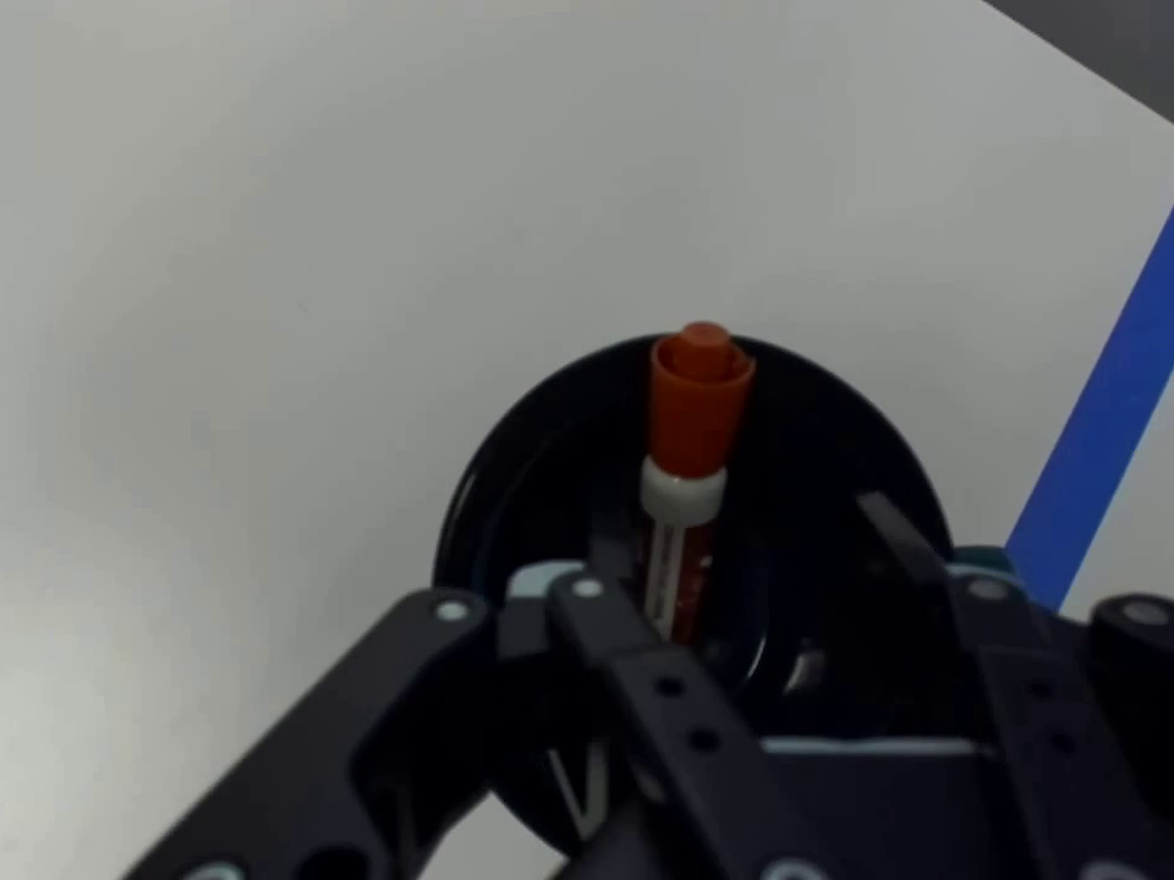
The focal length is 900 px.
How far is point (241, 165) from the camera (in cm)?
26.5
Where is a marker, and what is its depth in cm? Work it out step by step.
Pixel: (701, 368)
Opposite edges: (641, 470), (723, 489)
Span in the image = sqrt((723 - 641)^2 + (489 - 470)^2) = 84 px
True span ≈ 1.6 cm
Depth = focal length * true span / span in the image = 900 * 1.6 / 84 = 17.1 cm
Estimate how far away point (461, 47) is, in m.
0.28
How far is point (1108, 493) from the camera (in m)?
0.28
